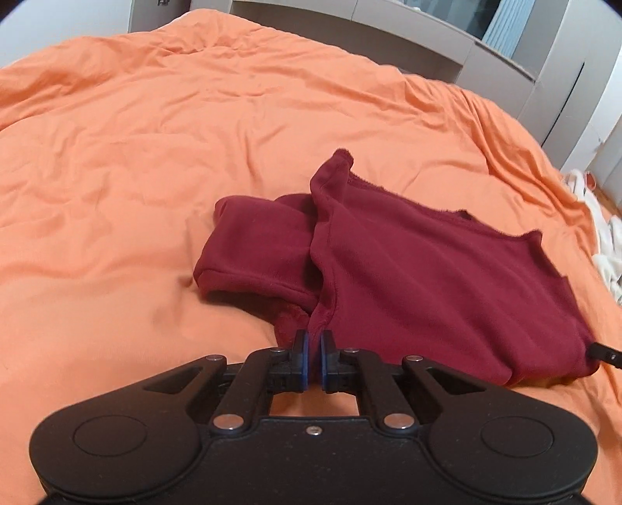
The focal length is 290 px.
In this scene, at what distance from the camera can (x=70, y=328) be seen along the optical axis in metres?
0.097

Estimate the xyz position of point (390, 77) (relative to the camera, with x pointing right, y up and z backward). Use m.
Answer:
(0.211, 0.526, -0.663)

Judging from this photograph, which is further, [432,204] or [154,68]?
[154,68]

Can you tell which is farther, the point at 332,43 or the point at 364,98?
the point at 332,43

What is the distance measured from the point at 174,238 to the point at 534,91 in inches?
79.05

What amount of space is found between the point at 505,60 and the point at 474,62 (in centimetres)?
22.3

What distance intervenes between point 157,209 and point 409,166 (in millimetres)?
390

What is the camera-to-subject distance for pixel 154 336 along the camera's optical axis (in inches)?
4.84

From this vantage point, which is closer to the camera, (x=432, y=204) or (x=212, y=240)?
(x=212, y=240)

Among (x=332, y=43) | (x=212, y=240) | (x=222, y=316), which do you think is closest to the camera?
(x=222, y=316)

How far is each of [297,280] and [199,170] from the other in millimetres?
211

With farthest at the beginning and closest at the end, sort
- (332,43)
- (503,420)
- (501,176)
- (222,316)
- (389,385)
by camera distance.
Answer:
(332,43), (501,176), (222,316), (389,385), (503,420)

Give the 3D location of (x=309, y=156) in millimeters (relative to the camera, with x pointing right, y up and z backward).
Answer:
(-7, 156, -388)

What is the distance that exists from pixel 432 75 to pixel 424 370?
6.330 ft

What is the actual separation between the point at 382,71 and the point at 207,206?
2.320 feet

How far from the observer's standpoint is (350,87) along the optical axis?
0.646m

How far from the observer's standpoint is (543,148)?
1.376m

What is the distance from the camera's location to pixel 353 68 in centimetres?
69.4

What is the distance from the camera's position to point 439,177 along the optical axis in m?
0.475

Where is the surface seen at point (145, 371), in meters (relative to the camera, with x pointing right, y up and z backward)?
(-0.072, -0.044, -0.104)

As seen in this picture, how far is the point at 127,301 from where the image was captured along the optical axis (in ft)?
0.445

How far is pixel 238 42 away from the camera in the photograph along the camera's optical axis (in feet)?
2.447

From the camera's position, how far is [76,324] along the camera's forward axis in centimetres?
10.1
